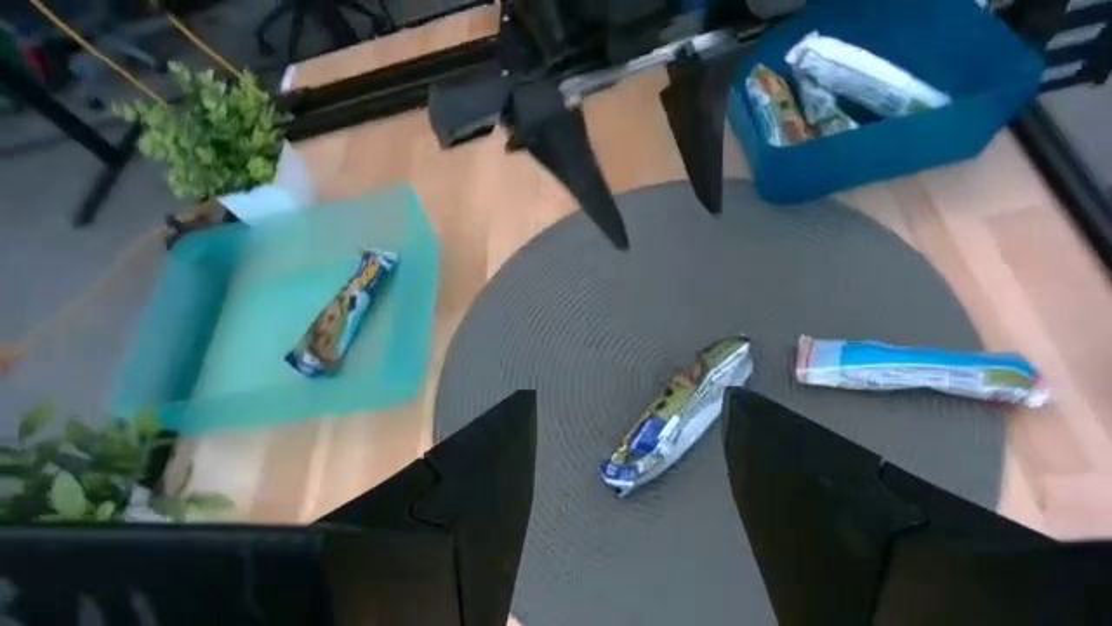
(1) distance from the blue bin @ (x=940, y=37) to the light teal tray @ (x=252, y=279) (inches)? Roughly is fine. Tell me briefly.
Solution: About 26 inches apart.
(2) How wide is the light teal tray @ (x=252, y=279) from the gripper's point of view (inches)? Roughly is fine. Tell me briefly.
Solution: Maybe 11 inches.
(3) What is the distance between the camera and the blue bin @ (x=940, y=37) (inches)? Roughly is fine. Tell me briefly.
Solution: The depth is 18 inches.
